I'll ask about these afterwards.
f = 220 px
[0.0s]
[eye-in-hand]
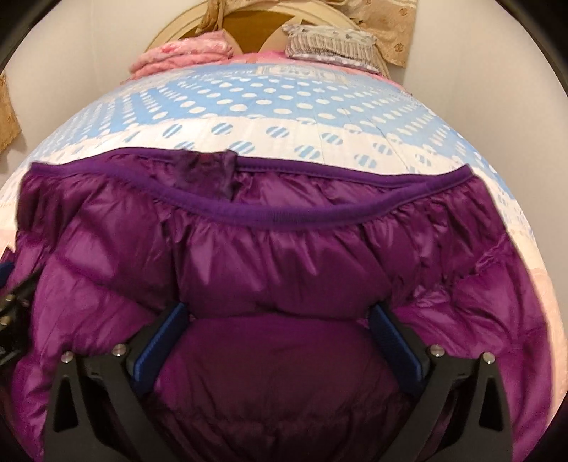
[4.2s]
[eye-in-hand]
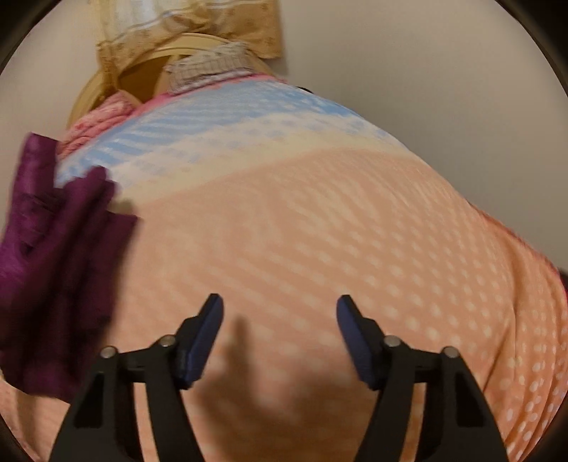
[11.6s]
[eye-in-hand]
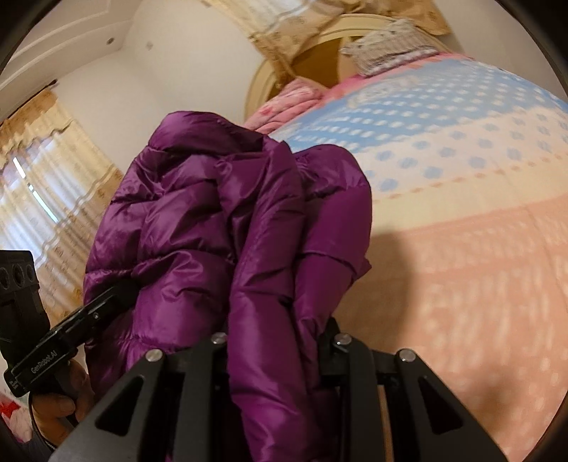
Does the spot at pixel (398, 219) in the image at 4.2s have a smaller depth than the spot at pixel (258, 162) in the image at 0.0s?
No.
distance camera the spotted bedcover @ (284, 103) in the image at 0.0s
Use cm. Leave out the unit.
34.0
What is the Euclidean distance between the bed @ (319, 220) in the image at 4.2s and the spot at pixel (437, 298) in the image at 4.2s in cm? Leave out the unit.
13.7
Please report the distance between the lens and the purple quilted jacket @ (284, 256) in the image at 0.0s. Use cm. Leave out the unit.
10.1
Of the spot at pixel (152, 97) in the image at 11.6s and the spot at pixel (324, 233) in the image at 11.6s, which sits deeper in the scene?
spot at pixel (152, 97) in the image at 11.6s
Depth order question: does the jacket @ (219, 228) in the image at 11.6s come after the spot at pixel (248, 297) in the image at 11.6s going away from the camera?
Yes.
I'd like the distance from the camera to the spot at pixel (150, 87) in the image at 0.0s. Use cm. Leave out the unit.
50.9
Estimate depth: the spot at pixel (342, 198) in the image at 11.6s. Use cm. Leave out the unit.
12.3
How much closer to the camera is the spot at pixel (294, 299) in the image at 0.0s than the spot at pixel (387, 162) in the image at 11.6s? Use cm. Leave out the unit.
20.6
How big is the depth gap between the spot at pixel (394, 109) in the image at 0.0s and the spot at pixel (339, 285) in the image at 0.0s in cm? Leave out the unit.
31.8
